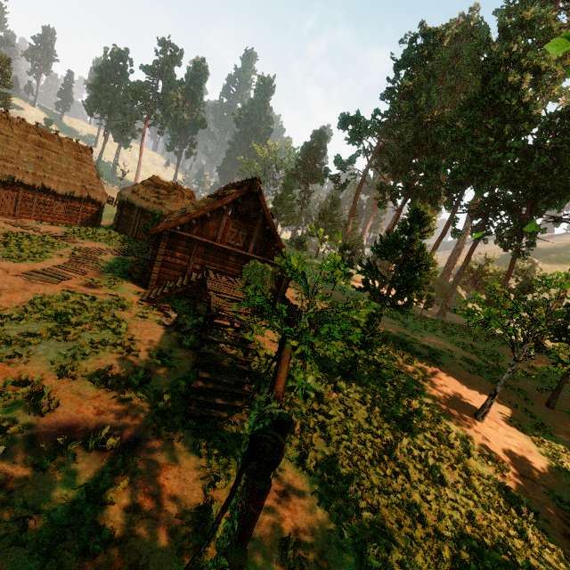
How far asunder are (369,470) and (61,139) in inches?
1461

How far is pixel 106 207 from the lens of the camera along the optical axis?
4088 centimetres

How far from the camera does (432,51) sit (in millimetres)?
38469

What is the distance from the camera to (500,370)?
21.1m

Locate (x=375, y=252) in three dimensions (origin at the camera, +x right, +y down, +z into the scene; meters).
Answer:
(5.44, -1.96, 17.14)

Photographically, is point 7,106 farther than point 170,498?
Yes

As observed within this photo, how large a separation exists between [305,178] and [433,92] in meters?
27.5

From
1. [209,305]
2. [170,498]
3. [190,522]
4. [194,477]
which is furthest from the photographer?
[209,305]

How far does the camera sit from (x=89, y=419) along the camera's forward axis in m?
6.84

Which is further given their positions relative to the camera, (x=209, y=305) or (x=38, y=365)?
(x=209, y=305)

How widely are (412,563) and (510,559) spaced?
139 inches

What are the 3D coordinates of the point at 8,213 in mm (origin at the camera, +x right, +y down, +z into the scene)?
(-23136, -5998, 23844)

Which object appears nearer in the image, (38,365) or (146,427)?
(146,427)

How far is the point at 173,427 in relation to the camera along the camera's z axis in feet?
24.1

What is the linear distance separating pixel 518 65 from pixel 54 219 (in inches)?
1939

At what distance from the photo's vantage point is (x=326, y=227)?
52.2m

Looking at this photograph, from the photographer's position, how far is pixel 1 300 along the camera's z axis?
9.96 meters

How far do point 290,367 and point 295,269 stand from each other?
179 inches

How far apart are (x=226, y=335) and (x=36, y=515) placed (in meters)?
8.21

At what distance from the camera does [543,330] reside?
1171 cm

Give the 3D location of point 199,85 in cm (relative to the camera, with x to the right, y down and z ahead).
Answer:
(-2216, -5134, 7350)

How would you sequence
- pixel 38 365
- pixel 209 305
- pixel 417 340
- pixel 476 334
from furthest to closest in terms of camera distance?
pixel 476 334
pixel 417 340
pixel 209 305
pixel 38 365

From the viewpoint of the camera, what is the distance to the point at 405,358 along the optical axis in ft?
53.8
